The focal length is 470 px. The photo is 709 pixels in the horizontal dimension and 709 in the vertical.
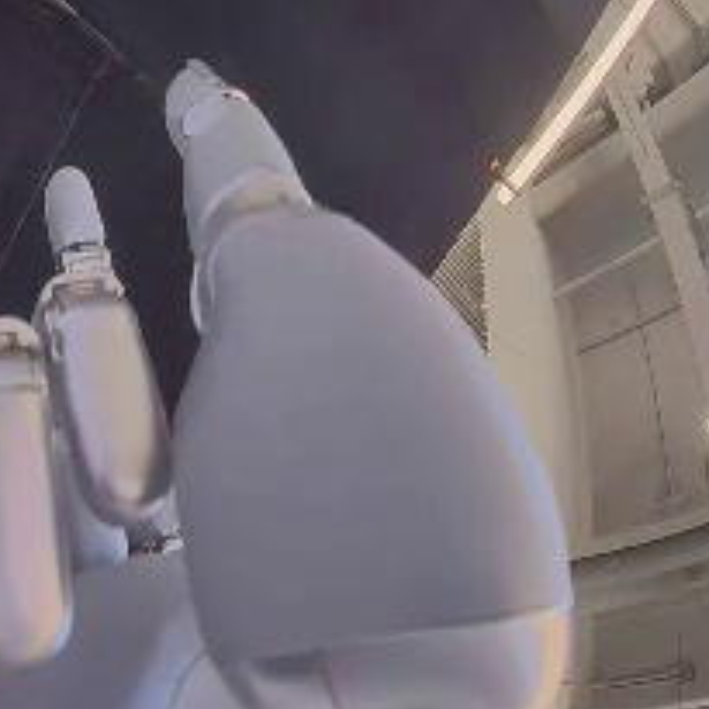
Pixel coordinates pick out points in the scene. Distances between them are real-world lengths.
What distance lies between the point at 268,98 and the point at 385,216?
0.39 meters

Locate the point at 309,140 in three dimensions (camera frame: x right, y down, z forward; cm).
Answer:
(-9.1, -38.9, 102.1)

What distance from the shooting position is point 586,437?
2870 millimetres

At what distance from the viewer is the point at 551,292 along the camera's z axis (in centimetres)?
309.2

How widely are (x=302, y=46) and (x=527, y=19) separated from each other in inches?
21.52

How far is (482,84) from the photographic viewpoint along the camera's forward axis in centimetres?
104.8

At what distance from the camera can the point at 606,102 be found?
297.6 cm

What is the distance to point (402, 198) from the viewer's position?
1.16 m

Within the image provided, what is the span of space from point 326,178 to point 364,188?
0.10m

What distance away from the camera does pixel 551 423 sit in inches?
97.27

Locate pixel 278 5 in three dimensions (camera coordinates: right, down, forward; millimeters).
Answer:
(-128, -570, 841)

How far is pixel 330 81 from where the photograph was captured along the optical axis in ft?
3.15

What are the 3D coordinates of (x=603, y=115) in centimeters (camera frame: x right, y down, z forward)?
(188.0, -126.5, 308.0)

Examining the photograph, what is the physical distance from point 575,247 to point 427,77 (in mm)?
2629

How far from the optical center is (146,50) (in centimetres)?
81.3

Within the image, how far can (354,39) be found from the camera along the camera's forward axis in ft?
3.02

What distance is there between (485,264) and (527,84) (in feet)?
4.16

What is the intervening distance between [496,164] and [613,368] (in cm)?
224.7
